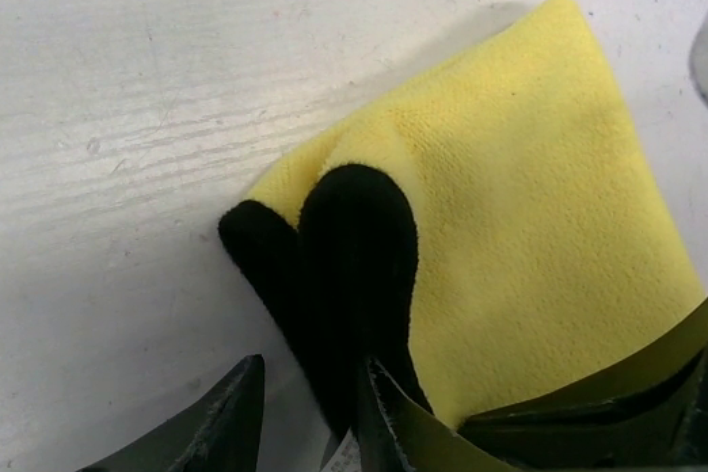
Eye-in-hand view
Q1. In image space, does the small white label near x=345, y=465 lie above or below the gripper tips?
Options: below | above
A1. below

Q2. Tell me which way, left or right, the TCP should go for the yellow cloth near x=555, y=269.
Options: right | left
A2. right

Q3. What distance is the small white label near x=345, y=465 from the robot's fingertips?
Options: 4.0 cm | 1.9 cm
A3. 4.0 cm

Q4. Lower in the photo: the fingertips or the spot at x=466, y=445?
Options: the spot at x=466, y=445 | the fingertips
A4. the spot at x=466, y=445

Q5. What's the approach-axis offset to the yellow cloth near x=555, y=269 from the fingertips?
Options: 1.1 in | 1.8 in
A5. 1.8 in

